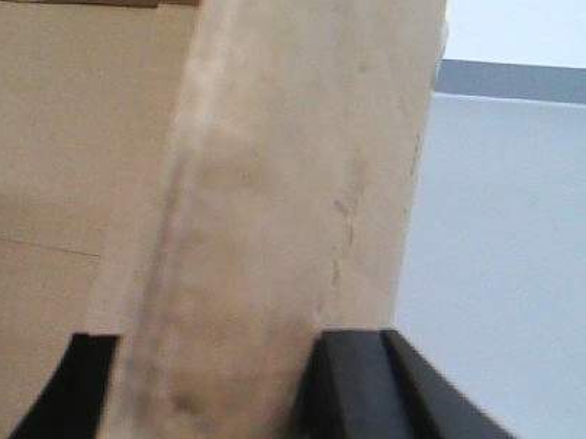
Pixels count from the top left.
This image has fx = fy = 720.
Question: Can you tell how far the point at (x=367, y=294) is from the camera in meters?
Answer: 0.162

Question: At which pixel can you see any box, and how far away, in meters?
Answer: (x=314, y=77), 0.096 m

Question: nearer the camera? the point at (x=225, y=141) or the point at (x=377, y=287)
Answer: point at (x=225, y=141)

